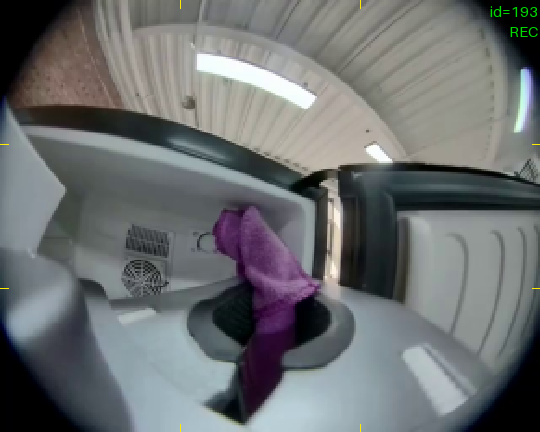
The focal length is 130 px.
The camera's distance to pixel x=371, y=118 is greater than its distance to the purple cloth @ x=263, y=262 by 41.4 inches.
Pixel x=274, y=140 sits 83.1 inches from the camera.
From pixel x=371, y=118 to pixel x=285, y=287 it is 79.6 inches.
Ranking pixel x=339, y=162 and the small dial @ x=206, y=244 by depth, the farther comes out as pixel x=339, y=162.
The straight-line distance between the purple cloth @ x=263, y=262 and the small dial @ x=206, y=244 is 7.4 inches.
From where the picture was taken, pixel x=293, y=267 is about 3.5 inches away.
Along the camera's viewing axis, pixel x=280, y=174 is 3.3 inches out.
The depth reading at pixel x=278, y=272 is 3.4 inches.
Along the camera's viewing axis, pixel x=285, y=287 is 3.1 inches out.
